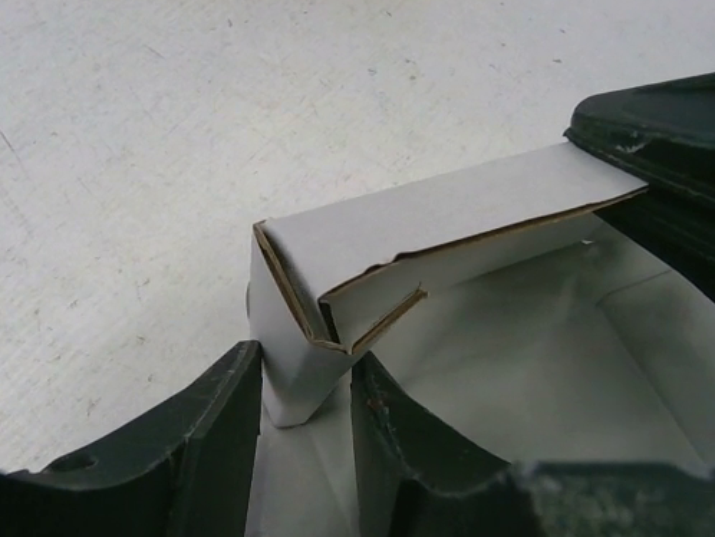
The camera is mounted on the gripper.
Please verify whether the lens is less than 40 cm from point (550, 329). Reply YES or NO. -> YES.
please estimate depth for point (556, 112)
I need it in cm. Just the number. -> 24.8
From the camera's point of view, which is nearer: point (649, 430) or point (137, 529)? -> point (137, 529)
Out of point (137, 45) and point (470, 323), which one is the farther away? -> point (137, 45)
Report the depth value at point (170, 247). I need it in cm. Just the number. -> 18.8
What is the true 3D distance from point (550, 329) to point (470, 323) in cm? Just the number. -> 2.9
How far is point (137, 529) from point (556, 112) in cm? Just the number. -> 24.1
